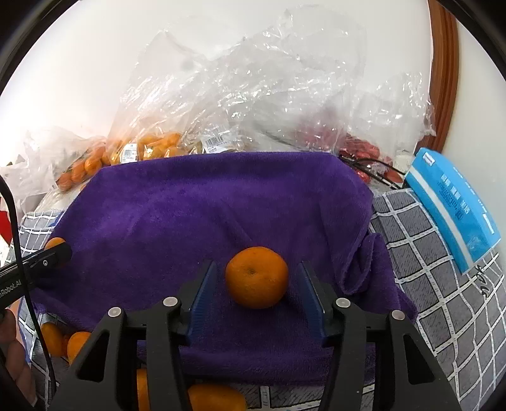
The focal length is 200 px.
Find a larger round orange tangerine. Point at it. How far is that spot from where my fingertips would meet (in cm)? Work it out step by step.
Where the fingertips would meet: at (258, 269), depth ≈ 12.9 cm
Larger round orange tangerine: at (257, 273), depth ≈ 11.2 cm
Forward = object depth - fingertip depth = 11.2 - 12.9 = -1.7 cm
Right of the fingertips ≈ -0.1 cm
Down from the fingertips ≈ -0.2 cm
Total distance = √(forward² + right² + down²) = √((-1.7)² + (-0.1)² + (-0.2)²) = 1.7 cm
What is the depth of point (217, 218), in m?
0.18
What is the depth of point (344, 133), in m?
0.22
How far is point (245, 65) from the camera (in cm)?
18.9
